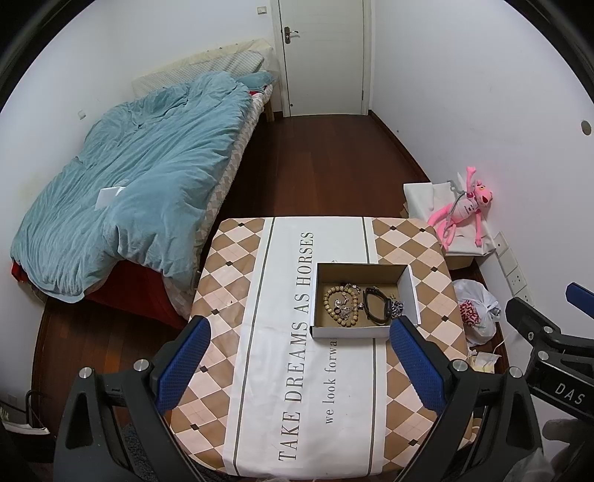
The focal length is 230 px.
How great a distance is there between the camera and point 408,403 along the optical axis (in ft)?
0.98

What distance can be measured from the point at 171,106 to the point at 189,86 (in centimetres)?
26.5

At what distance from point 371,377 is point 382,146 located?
1833mm

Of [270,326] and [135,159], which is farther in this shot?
[135,159]

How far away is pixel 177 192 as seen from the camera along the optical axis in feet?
1.58

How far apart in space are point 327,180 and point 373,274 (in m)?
1.11

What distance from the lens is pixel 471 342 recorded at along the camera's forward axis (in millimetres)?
680

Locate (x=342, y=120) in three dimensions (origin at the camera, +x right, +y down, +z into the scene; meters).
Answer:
(0.455, -1.366, 2.053)

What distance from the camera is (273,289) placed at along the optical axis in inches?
18.14

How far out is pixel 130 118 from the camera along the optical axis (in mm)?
1242

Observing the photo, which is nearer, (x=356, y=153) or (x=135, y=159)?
(x=135, y=159)

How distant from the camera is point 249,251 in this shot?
0.52 m

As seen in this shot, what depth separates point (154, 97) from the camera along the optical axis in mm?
1258

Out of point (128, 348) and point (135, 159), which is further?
point (128, 348)

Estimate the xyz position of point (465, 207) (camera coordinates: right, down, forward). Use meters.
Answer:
(0.725, -0.192, 0.782)

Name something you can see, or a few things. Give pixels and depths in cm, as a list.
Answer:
- checked tablecloth (238, 260): 51.0 cm
- open cardboard box (366, 334): 35.6 cm

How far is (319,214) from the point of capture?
121.8 centimetres

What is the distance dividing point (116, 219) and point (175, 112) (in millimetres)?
1260
